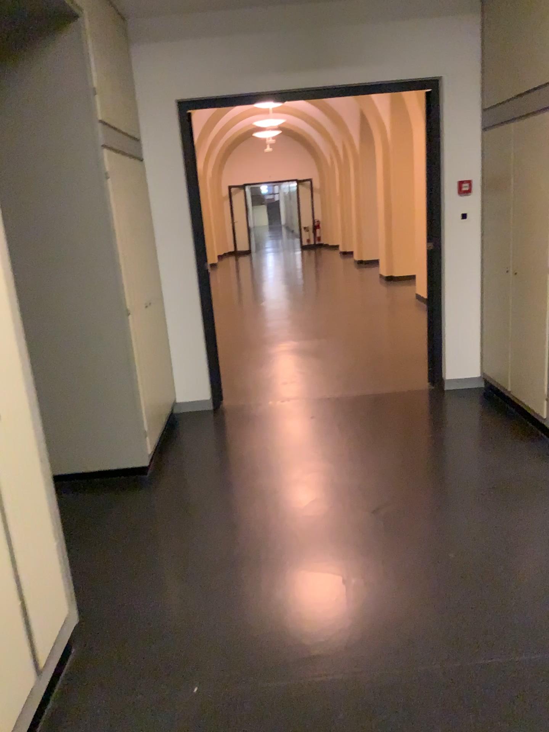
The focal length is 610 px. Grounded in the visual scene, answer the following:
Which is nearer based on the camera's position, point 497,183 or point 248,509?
point 248,509

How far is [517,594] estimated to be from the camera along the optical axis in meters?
2.27

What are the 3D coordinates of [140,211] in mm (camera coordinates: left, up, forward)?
(904, 994, 4141)

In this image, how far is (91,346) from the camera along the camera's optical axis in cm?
334

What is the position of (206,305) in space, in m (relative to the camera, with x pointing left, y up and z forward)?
(0.51, 0.39, 4.59)

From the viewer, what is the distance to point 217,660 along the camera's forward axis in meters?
2.06

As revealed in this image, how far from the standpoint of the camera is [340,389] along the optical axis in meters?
4.84

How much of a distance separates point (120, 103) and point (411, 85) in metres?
1.94

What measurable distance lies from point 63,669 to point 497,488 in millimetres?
2136

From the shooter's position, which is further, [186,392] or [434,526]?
[186,392]

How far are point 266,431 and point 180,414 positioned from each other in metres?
0.81

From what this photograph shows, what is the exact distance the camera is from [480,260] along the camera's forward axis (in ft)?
13.8

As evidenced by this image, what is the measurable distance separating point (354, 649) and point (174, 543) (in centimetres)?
105

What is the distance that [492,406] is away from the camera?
4297 millimetres

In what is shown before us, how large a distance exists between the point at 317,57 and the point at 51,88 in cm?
189

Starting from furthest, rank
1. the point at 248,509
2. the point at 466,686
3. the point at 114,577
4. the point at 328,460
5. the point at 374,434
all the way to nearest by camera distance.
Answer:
the point at 374,434 > the point at 328,460 > the point at 248,509 > the point at 114,577 > the point at 466,686

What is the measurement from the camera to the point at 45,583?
1909 millimetres

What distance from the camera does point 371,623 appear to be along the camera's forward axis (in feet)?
7.17

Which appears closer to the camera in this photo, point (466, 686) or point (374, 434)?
point (466, 686)

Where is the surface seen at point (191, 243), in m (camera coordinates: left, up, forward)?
(0.60, 0.84, 4.45)

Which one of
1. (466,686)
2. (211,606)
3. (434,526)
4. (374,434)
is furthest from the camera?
(374,434)

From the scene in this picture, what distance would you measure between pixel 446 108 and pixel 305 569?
3265mm

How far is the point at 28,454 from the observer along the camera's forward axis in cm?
182
